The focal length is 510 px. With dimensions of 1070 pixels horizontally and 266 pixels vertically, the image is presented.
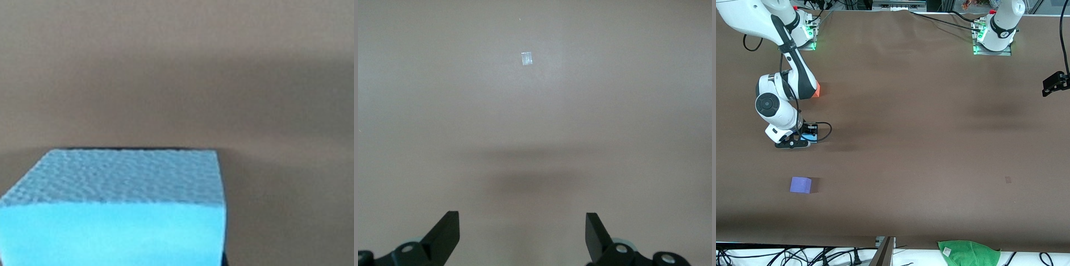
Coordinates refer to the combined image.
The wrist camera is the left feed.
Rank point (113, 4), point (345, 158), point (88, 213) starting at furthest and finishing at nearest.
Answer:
point (345, 158) > point (113, 4) > point (88, 213)

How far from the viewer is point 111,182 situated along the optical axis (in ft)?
0.478

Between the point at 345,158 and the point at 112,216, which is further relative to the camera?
the point at 345,158

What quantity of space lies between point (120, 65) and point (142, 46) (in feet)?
0.035

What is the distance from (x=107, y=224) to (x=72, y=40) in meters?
0.079

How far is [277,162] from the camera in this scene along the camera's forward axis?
196mm

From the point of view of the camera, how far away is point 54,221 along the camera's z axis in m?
0.127

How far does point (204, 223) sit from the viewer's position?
129mm

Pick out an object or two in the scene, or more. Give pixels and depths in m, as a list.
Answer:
- blue block [111, 233]: 0.128 m

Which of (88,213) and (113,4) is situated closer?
(88,213)

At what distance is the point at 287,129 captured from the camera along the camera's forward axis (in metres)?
0.193

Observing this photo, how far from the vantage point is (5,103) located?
185mm

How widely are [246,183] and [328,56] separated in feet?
0.186

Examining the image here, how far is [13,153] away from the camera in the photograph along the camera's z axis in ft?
0.624

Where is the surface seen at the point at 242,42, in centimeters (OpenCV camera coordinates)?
(2.4, -3.3, 18.4)

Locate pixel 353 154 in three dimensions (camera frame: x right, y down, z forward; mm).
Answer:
(67, 8, 197)

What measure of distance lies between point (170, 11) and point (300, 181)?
0.267ft

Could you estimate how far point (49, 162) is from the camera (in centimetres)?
16.8
